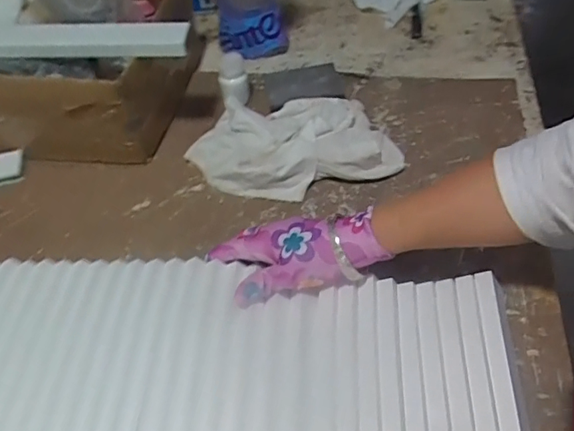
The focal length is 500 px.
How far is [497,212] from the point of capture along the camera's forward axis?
0.41 meters

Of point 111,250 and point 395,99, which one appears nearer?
point 111,250

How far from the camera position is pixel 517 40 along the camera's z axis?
2.312ft

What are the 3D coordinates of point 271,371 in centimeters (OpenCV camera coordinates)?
(-1.4, 13.8, 44.4)

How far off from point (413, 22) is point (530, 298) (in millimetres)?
449

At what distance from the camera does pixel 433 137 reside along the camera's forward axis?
62.1cm

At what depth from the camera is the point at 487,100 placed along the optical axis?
0.64 meters

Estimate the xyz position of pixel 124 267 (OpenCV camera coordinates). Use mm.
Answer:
(-160, 51, 497)

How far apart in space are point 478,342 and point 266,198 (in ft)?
0.91

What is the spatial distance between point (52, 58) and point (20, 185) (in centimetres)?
15.8

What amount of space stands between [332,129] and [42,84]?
33.2 centimetres

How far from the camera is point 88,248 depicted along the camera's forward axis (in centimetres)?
56.9

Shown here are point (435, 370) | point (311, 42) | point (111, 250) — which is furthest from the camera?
point (311, 42)

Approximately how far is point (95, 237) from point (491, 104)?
50.6 centimetres

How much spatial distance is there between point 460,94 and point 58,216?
521 mm

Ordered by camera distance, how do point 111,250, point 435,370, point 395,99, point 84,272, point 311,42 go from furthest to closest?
point 311,42 > point 395,99 > point 111,250 > point 84,272 > point 435,370

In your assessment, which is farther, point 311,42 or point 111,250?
point 311,42

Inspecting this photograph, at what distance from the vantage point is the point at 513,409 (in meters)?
0.42

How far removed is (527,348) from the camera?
0.46 meters

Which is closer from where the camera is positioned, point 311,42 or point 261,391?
point 261,391

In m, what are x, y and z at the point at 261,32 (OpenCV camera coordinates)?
(-0.038, -0.272, 0.754)

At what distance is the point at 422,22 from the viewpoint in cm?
73.8

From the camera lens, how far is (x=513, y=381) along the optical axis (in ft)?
1.43
